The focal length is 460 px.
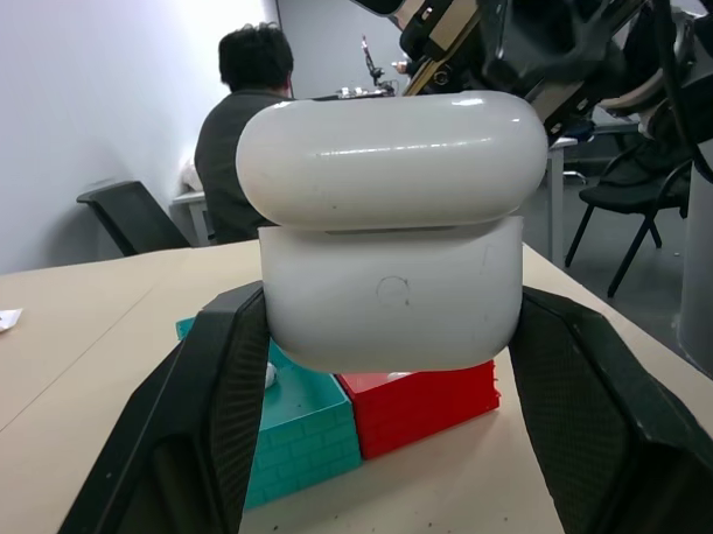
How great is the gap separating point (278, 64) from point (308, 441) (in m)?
1.048

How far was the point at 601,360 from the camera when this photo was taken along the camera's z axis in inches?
2.60

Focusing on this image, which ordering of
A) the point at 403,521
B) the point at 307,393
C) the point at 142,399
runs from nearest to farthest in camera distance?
1. the point at 142,399
2. the point at 403,521
3. the point at 307,393

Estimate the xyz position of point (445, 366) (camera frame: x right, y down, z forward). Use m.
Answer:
(0.017, 0.019, 0.088)

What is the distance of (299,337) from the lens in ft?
0.291

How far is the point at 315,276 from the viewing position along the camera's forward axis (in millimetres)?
85

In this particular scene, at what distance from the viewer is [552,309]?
8.1 cm

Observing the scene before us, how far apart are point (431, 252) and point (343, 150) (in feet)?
0.078

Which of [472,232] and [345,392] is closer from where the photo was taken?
[472,232]

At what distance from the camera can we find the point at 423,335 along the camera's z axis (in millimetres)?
85

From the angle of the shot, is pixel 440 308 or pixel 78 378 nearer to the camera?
pixel 440 308

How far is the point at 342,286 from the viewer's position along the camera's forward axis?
0.085 metres

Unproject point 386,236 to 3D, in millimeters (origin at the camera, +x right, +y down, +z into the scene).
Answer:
(5, -6, 83)

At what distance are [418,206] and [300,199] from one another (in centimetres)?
2.0

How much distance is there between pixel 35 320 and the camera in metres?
0.523

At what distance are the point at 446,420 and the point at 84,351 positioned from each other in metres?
0.351

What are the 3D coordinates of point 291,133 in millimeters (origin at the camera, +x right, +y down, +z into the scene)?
(-11, -23, 79)

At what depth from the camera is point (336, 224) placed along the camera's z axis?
0.265 feet

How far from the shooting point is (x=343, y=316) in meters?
0.086

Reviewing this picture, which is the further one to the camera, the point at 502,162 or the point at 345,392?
the point at 345,392

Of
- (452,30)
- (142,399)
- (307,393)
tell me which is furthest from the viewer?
(307,393)
